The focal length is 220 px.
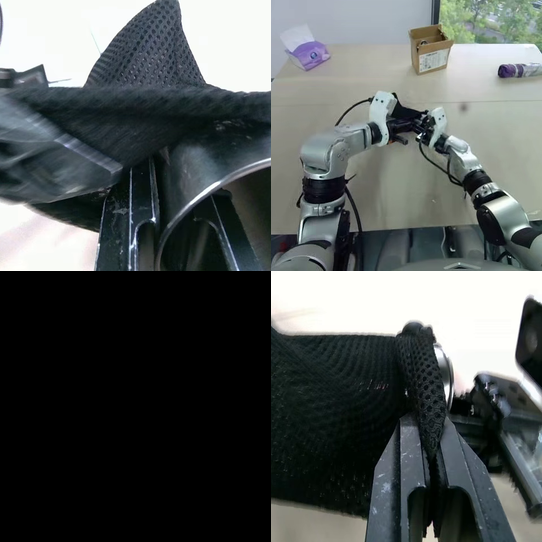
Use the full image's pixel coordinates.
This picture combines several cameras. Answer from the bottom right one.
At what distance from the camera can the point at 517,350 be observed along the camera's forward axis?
0.368ft

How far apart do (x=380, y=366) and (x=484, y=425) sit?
6.4 centimetres

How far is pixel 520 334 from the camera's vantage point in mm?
110

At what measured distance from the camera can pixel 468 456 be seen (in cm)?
6.5

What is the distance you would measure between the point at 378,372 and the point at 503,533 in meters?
0.089

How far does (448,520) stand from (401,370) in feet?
0.212

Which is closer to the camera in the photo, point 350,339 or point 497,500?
point 497,500

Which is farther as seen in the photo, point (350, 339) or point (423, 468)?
point (350, 339)

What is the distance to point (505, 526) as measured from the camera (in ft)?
0.166

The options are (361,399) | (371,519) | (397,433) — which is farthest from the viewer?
(361,399)

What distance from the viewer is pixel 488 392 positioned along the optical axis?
0.120m

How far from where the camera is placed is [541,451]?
117mm

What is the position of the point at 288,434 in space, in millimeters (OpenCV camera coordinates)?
(-45, 11, 84)

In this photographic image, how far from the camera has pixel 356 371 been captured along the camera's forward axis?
120 mm

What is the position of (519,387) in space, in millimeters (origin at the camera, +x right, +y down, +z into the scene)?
(63, -11, 125)

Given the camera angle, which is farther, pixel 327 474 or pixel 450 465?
pixel 327 474

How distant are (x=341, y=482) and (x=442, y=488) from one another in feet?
0.156

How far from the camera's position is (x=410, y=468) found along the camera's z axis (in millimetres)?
61

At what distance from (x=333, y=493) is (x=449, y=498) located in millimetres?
51

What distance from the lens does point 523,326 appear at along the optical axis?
10.6 centimetres

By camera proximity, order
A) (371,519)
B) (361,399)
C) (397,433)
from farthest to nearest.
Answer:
(361,399)
(397,433)
(371,519)

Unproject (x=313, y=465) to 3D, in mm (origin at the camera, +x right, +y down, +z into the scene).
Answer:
(-37, 23, 87)

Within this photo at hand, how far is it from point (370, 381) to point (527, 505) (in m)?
0.089
